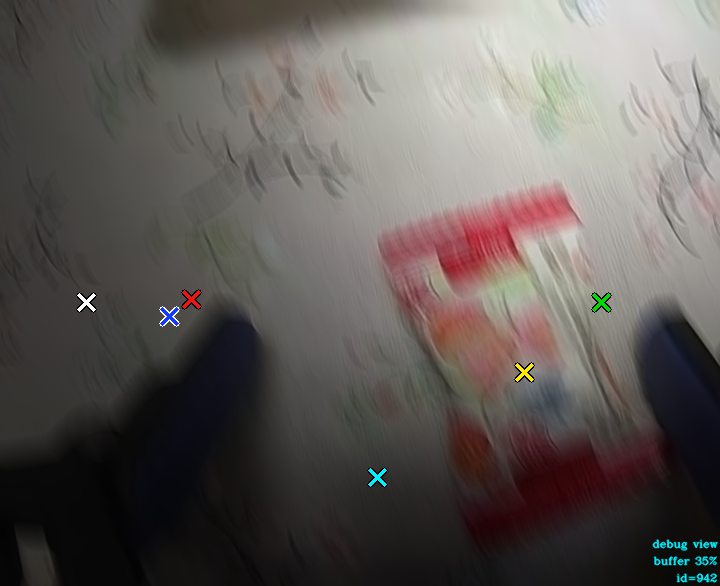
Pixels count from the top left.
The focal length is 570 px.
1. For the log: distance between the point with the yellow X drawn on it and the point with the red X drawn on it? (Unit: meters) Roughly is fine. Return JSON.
{"value_m": 0.08}
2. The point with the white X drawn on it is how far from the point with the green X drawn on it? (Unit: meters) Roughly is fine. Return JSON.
{"value_m": 0.13}
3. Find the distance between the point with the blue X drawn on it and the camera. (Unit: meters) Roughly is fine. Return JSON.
{"value_m": 0.14}
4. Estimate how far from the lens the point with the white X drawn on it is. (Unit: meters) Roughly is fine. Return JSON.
{"value_m": 0.15}
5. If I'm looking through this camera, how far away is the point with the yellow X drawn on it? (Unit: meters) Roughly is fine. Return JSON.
{"value_m": 0.11}
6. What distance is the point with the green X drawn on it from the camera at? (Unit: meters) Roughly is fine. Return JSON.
{"value_m": 0.12}
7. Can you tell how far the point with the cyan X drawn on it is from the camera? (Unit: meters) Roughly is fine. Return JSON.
{"value_m": 0.12}
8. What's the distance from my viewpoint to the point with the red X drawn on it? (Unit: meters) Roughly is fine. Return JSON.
{"value_m": 0.14}
